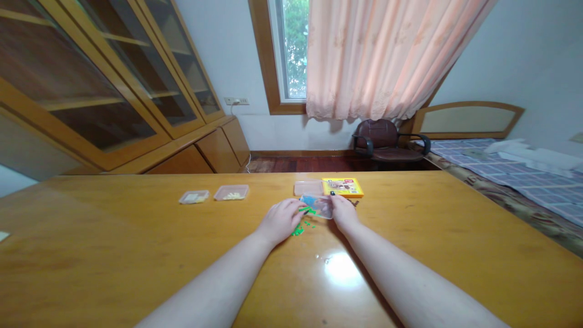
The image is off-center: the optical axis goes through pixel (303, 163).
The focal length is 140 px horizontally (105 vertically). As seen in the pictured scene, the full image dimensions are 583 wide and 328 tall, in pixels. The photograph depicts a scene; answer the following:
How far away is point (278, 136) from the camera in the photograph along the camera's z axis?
5.901 feet

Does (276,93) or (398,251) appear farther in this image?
(276,93)

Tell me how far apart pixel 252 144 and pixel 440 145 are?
6.817 feet

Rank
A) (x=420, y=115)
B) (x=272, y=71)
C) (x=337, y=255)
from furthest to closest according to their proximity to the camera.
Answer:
(x=420, y=115) → (x=272, y=71) → (x=337, y=255)

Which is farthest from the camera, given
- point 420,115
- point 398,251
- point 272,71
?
point 420,115

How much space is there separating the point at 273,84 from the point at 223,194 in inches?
55.42

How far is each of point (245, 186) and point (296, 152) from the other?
1.50 m

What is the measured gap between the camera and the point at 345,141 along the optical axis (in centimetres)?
179.8

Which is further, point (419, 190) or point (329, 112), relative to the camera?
point (329, 112)

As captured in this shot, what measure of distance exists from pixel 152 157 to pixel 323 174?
896 millimetres

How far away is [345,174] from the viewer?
56.5cm

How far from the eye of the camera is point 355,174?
1.873ft

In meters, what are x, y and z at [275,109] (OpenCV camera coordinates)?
(-0.297, -0.762, 1.507)

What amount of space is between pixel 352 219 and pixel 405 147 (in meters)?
1.67

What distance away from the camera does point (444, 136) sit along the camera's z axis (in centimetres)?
155.4

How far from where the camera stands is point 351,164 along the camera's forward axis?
1.69m

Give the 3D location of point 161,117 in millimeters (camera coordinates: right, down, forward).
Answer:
(-839, -363, 839)

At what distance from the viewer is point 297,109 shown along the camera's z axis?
1.51m

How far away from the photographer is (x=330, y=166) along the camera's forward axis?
66.74 inches

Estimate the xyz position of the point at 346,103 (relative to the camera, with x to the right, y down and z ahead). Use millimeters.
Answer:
(411, -753, 1340)

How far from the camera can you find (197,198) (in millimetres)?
458

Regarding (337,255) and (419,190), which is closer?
(337,255)

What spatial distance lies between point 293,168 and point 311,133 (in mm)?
609
